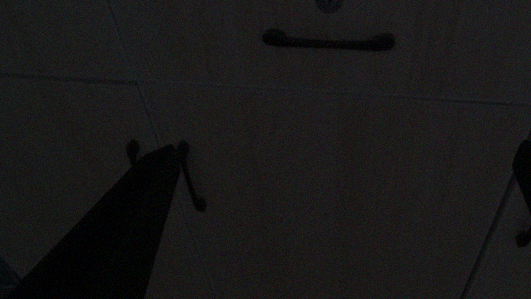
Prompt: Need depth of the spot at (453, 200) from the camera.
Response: Approximately 48.8 cm.

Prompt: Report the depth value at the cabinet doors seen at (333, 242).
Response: About 58.7 cm from the camera.

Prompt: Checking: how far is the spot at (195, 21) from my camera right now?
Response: The depth is 38.5 cm.

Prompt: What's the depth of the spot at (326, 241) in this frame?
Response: Roughly 58.8 cm.

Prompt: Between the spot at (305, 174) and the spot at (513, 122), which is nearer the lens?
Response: Should be the spot at (513, 122).

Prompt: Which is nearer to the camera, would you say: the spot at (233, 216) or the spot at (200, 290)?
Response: The spot at (233, 216) is closer.

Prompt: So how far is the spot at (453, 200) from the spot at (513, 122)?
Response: My estimate is 12.9 cm.

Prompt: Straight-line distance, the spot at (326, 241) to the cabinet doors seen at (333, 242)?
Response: Around 0.9 cm, point to point.

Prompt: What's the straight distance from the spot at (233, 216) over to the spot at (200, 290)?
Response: Somewhere around 26.9 cm.

